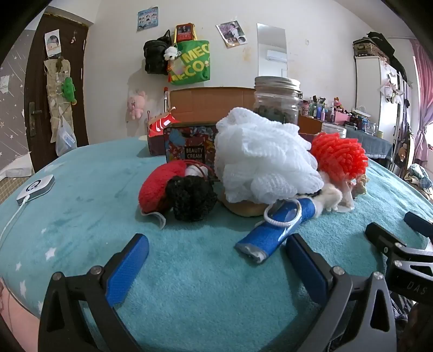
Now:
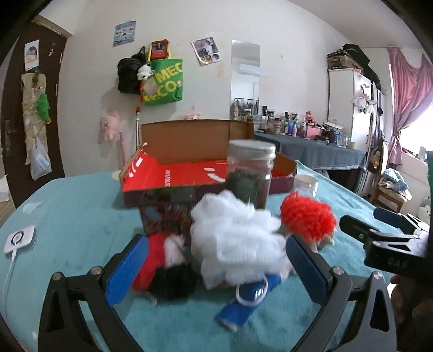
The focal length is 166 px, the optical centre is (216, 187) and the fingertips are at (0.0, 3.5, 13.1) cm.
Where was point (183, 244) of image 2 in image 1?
[206, 172]
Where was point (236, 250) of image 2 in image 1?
[263, 145]
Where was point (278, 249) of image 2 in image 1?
[310, 165]
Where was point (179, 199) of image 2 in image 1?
[204, 121]
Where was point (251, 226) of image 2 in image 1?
[279, 129]
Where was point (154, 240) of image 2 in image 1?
[174, 163]
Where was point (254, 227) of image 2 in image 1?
[282, 130]
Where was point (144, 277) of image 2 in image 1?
[155, 187]
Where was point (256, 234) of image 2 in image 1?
[285, 134]
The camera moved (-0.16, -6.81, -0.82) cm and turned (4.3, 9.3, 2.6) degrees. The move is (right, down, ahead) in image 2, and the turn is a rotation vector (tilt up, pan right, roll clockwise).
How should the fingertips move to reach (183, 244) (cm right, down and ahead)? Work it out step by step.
Match in image 1: (206, 172)
Lens distortion: small
Corrected for the turn = (206, 172) rotated by (-4.3, -9.3, -2.6) degrees = (178, 185)
Parallax in y = 185 - 244 = -59 px
Pixels from centre = 185 - 187 = -2 px
Depth = (focal length × move down - pixels from centre × move ahead) / parallax = (166 × (-6.81) - (-2) × (-0.82)) / (-59) = (-1130.46 - 1.64) / (-59) = -1132.1 / (-59) = 19.2 cm
Right of the camera ≈ -4.1 cm
Down from the camera ≈ 7.0 cm
From the fingertips = (right, down, depth) - fingertips = (-4.1, 7.0, 19.2) - (0.0, 3.5, 13.1) = (-4.1, 3.5, 6.1) cm
Between the fingers? no
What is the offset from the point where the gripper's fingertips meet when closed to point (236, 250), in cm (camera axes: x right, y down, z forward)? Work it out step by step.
Match in image 1: (263, 145)
Lens distortion: small
Corrected for the turn = (263, 145) rotated by (-4.3, -9.3, -2.6) degrees = (233, 158)
Parallax in y = 158 - 250 = -92 px
Pixels from centre = 158 - 187 = -29 px
Depth = (focal length × move down - pixels from centre × move ahead) / parallax = (166 × (-6.81) - (-29) × (-0.82)) / (-92) = (-1130.46 - 23.78) / (-92) = -1154.24 / (-92) = 12.5 cm
Right of the camera ≈ 1.5 cm
Down from the camera ≈ 5.0 cm
From the fingertips = (right, down, depth) - fingertips = (1.5, 5.0, 12.5) - (0.0, 3.5, 13.1) = (1.5, 1.5, -0.6) cm
Between the fingers? maybe
